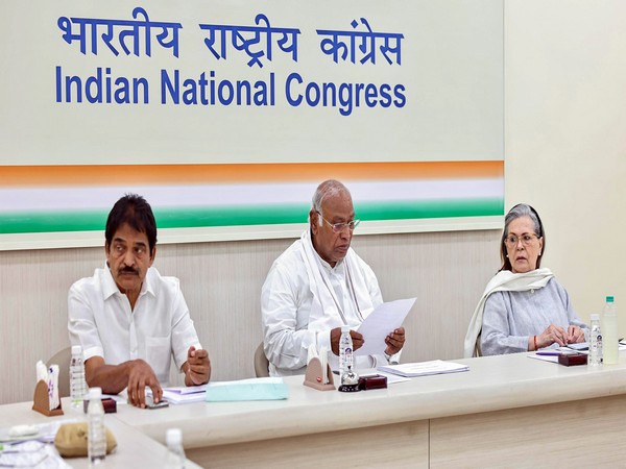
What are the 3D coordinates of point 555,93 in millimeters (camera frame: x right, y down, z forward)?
(1488, -867, 5754)

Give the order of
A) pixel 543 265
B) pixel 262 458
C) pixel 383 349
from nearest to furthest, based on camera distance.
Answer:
pixel 262 458
pixel 383 349
pixel 543 265

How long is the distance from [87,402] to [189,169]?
1.87 m

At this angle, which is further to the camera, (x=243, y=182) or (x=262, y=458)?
(x=243, y=182)

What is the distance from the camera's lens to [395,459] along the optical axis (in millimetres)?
3303

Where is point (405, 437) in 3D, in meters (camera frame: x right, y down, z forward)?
(0.33, 0.72, 3.33)

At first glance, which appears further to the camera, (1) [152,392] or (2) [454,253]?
(2) [454,253]

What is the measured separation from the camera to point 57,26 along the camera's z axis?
4.37 metres

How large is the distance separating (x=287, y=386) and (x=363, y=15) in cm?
245

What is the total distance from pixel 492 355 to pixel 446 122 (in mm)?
1654

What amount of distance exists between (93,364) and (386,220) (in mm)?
2160

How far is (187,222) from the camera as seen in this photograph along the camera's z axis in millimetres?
4727

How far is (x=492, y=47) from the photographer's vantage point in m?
5.51

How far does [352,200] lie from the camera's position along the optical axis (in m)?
4.76

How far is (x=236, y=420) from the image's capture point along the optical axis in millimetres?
2994

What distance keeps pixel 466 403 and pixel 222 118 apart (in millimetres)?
2104

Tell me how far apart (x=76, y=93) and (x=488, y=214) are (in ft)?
8.18

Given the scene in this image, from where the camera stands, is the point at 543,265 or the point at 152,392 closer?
the point at 152,392

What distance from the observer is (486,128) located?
18.1ft

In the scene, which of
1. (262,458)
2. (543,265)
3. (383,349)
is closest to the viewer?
(262,458)

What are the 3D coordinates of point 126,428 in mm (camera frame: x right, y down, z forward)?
(-562, 587, 2832)

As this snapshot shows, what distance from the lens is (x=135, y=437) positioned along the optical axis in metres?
2.74

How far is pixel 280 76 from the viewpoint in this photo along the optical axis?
491 centimetres
